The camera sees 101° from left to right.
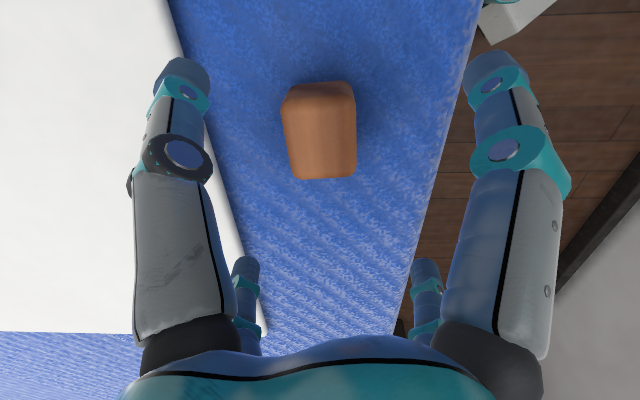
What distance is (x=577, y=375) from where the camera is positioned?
131.0 cm

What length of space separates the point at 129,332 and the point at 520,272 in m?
0.497

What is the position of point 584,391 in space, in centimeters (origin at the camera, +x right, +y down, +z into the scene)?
(127.5, 92.3, 127.3)

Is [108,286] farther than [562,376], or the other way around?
[562,376]

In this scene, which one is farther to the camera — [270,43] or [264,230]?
[264,230]

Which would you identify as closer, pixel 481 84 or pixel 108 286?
pixel 481 84

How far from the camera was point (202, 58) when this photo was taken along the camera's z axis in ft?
0.576

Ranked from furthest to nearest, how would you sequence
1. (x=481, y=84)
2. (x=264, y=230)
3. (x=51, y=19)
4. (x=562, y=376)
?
(x=562, y=376), (x=264, y=230), (x=51, y=19), (x=481, y=84)

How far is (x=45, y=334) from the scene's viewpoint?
434 millimetres

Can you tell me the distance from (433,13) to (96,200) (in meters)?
0.298

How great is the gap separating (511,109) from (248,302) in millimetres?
125

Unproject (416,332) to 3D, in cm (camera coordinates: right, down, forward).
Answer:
(4.1, 5.6, 11.2)

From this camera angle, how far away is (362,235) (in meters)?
0.269

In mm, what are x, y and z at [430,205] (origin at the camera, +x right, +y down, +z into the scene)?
(492, 24, 1176)

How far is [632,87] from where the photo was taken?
855 millimetres

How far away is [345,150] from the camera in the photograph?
163 millimetres

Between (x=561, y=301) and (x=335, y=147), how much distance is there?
6.113 feet

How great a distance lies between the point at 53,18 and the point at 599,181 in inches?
62.18

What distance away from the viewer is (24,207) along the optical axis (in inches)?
9.56

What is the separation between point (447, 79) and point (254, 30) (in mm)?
130

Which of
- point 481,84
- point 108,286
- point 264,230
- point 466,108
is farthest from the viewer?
point 466,108

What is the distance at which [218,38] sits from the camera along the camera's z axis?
16.8 cm

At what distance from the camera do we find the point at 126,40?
15.8cm
